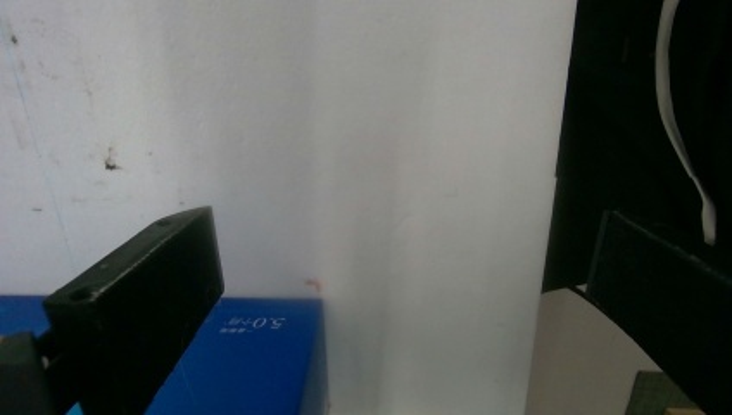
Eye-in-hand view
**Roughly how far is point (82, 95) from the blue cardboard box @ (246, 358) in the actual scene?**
approx. 16.7cm

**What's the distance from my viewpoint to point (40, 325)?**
approx. 21.2cm

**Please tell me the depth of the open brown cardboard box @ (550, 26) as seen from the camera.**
I can't answer that: there isn't an open brown cardboard box in the photo.

